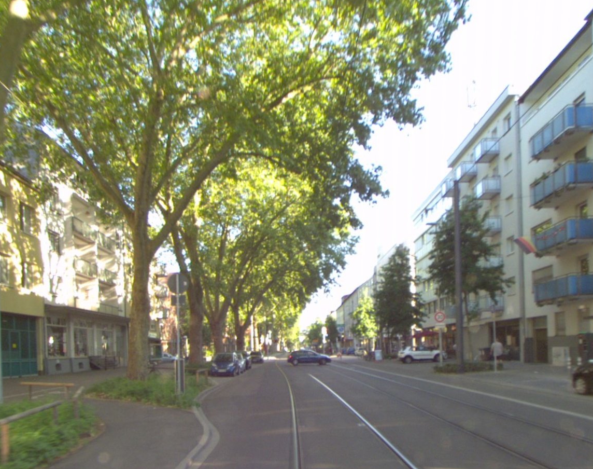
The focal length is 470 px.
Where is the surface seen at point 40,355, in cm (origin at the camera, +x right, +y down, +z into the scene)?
(-1706, 796, 3023)

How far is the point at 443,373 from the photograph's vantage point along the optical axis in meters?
25.1

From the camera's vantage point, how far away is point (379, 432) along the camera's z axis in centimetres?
874

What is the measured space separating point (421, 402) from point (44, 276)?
2816 cm

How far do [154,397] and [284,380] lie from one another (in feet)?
37.3

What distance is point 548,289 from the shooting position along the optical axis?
25789mm

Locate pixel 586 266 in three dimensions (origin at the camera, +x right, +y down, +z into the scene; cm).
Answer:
(1567, 187, 2607)

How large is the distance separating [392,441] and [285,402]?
6490 millimetres

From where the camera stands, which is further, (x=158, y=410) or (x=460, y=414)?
(x=158, y=410)

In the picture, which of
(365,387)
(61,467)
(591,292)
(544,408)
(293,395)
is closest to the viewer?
(61,467)

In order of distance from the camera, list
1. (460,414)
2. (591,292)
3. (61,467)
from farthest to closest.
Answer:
(591,292), (460,414), (61,467)

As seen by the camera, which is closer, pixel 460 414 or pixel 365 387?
pixel 460 414

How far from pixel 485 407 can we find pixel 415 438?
5295 mm

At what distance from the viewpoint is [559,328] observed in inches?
1057

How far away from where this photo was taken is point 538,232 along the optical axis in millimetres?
31147

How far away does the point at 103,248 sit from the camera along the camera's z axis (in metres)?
42.9

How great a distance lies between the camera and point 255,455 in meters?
7.04

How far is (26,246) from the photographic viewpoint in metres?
30.3

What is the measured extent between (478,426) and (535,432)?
1.17 meters

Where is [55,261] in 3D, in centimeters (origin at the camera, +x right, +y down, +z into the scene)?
(-1723, 203, 3409)

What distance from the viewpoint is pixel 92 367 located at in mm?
37223

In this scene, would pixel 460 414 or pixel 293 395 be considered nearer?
pixel 460 414

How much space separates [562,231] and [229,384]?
61.2ft
